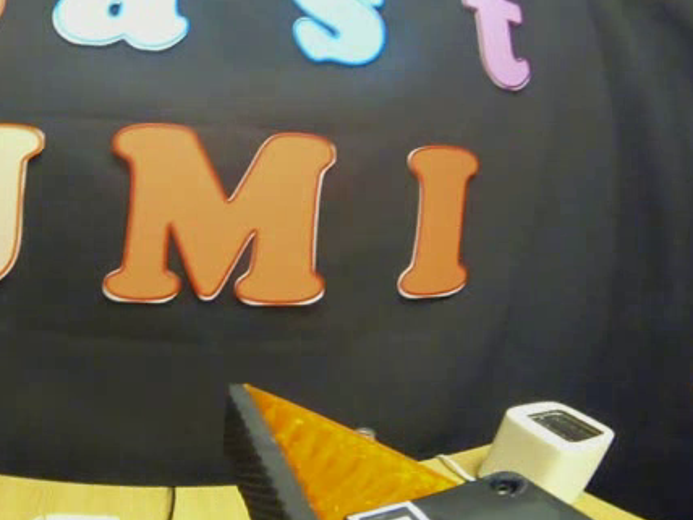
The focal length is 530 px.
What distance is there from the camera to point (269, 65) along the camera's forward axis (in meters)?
0.785

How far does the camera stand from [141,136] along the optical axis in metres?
0.703

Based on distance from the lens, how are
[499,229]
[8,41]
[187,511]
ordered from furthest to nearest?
1. [499,229]
2. [187,511]
3. [8,41]

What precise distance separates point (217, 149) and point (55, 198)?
0.876 feet

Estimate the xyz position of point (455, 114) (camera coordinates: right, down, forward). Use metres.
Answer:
(0.221, -0.281, 0.927)

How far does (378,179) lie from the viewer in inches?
34.43

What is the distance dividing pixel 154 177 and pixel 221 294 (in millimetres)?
238

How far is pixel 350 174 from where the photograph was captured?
33.50 inches

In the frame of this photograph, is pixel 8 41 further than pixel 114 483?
No

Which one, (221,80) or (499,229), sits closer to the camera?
(221,80)

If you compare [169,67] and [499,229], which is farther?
[499,229]

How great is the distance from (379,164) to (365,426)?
0.528 meters

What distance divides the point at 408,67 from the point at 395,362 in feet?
1.896

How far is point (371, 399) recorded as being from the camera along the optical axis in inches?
36.83

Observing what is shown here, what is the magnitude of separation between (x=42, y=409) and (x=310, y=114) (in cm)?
71.5

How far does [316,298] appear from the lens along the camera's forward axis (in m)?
0.868

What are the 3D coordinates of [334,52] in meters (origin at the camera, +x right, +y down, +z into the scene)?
(0.001, -0.385, 0.822)

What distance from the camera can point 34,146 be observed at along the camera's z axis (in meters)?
0.645

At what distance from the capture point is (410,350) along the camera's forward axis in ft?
3.114

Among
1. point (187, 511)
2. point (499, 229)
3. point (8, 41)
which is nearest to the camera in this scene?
point (8, 41)

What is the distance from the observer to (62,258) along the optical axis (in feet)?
2.297

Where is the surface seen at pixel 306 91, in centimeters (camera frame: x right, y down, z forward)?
(-5.3, -30.5, 80.8)

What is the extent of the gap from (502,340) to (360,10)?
766mm
